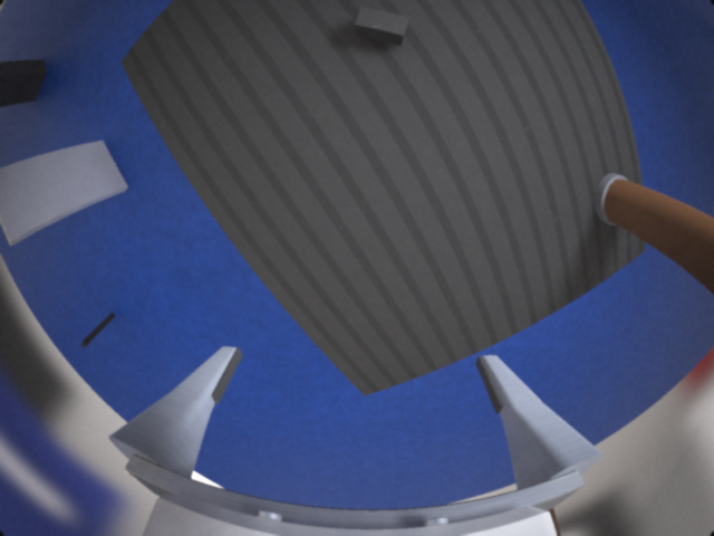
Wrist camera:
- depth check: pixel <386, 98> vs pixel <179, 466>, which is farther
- pixel <386, 98>
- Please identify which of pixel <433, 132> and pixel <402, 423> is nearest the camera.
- pixel <433, 132>
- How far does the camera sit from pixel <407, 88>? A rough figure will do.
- 298 mm
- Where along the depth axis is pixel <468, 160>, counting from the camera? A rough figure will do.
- 334 mm
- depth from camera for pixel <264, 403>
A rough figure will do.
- 1680 mm
